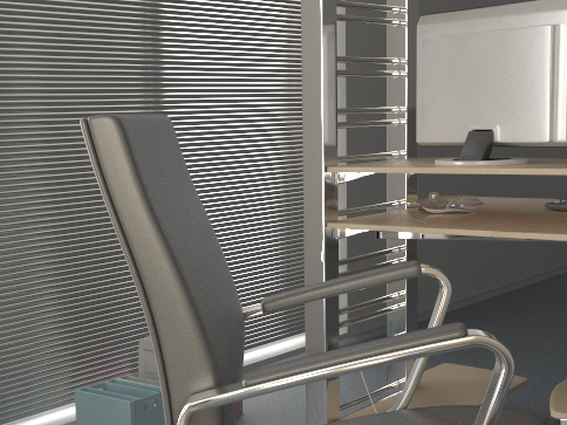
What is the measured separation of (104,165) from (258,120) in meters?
3.01

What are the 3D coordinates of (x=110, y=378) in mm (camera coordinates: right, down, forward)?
(-608, 586, 3603)

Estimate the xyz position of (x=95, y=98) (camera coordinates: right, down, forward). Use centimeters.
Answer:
(-64, -38, 350)

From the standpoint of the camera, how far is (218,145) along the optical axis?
4.05 meters

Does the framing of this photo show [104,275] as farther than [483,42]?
Yes

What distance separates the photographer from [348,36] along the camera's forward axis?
15.2 feet

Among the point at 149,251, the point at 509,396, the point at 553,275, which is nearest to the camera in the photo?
the point at 149,251

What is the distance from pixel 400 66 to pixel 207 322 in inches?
84.4

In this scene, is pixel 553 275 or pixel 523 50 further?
pixel 553 275

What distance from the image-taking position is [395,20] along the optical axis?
331cm

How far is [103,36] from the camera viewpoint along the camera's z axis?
3528 mm

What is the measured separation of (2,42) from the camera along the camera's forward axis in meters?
3.18

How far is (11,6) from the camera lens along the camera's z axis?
126 inches

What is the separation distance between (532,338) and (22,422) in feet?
8.06

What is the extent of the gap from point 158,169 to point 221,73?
267cm

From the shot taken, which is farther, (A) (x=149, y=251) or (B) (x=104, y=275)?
(B) (x=104, y=275)

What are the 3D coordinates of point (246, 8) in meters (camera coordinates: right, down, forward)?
(-0.15, -0.80, 4.16)

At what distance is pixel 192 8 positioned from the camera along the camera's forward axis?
3894 mm

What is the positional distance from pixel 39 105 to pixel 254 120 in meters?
1.14

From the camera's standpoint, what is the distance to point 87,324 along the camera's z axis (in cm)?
351

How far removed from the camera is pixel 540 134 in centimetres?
276

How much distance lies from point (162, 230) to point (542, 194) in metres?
5.45

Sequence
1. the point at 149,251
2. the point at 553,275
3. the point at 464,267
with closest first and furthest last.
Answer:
the point at 149,251 < the point at 464,267 < the point at 553,275
